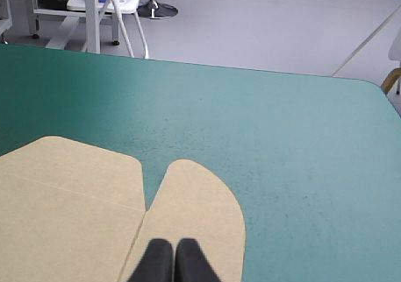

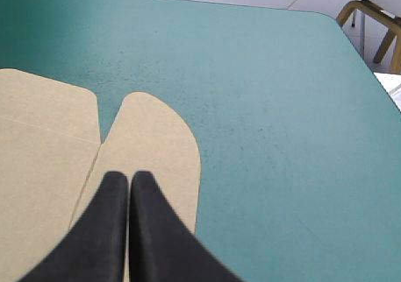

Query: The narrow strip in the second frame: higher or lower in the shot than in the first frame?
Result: Higher
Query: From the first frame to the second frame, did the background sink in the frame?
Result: No
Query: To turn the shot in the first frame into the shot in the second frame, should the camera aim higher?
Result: No
